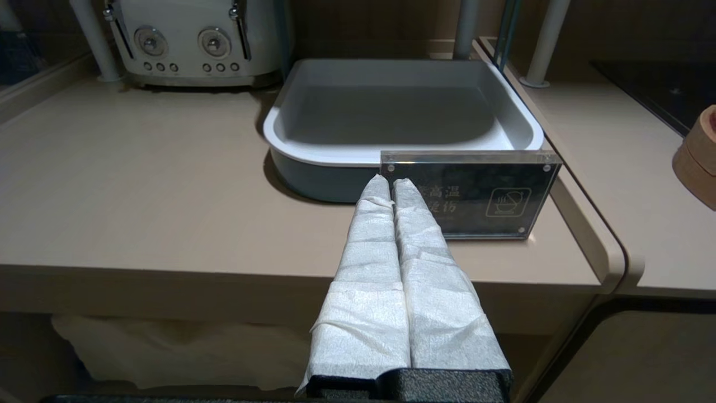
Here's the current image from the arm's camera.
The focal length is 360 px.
### camera to point (64, 37) longer than camera to point (506, 268)? Answer in JSON.
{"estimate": true}

### distance from camera to point (291, 102), in meters? Answer in JSON.
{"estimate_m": 0.524}

### Estimate the distance from the camera to point (281, 264). Use meters. Answer in JSON.
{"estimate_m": 0.344}

### How long would a straight line from point (506, 268) to point (677, 304) be, in meters? Answer in JSON.
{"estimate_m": 0.159}

### how far away is point (677, 304) from the camera in this shot
Use meters. Answer in JSON.
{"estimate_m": 0.331}

### Can you tell how far point (41, 131) is from the camera, in meters? Answer in JSON.
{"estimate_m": 0.541}

### how far away is point (540, 138) from the camera in this shot
Use meters. Answer in JSON.
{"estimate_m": 0.417}

